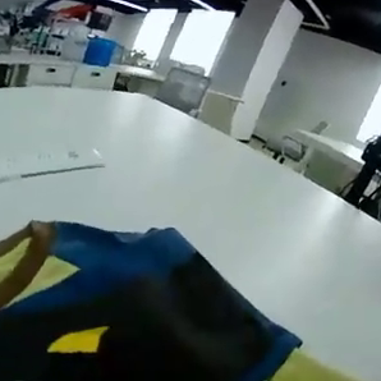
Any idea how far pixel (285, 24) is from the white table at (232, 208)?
~4.63 m.

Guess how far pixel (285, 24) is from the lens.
~3.72 m.

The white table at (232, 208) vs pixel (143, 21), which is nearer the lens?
The white table at (232, 208).

